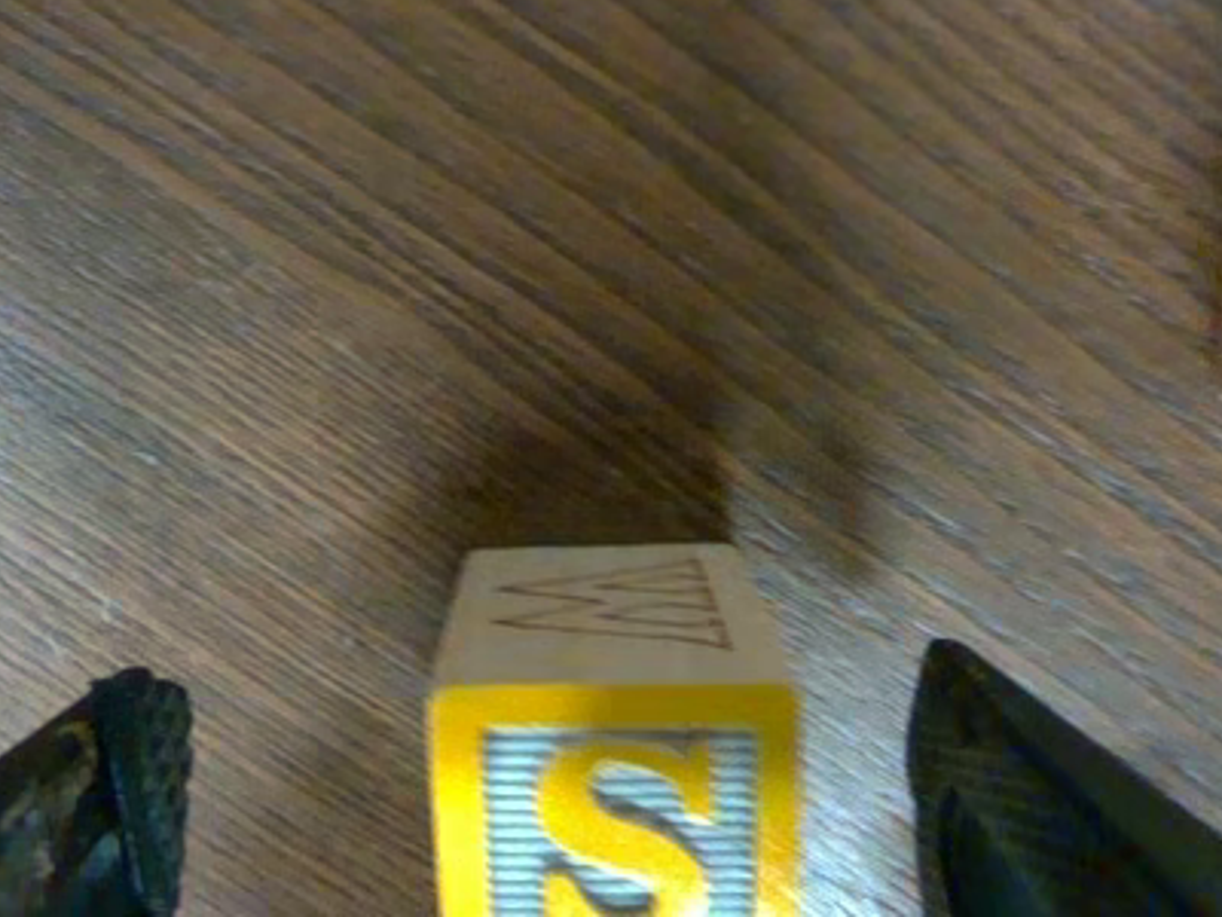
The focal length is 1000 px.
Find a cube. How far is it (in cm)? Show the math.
Position in the image: (612, 713)
Endpoints: (429, 730), (795, 730)
Apparent size = 795 - 429 = 366 px
Real size ≈ 3.0 cm
Depth = focal length * real size / apparent size = 1000 * 3.0 / 366 = 8.2 cm
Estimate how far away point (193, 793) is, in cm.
12.2
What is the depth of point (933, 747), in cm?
9.0
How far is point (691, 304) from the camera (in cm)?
10.8
